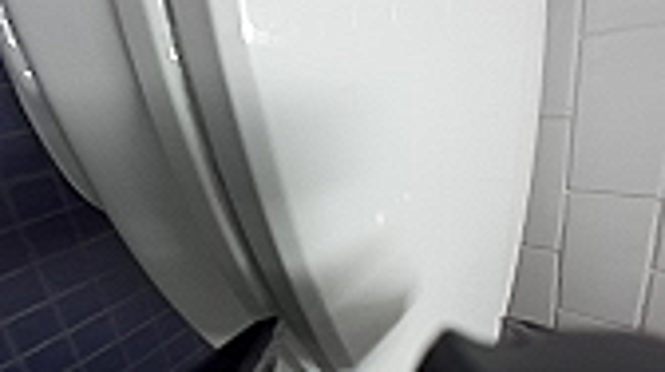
### What is the distance between the camera and the spot at pixel <45, 184>?
Options: 0.897 meters | 0.438 meters
0.438 meters

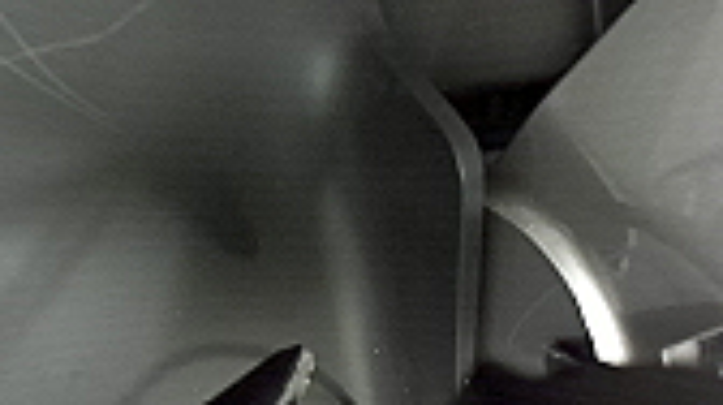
### What is the distance between the camera and the spot at pixel <92, 290>?
Options: 0.240 meters | 0.116 meters
0.116 meters

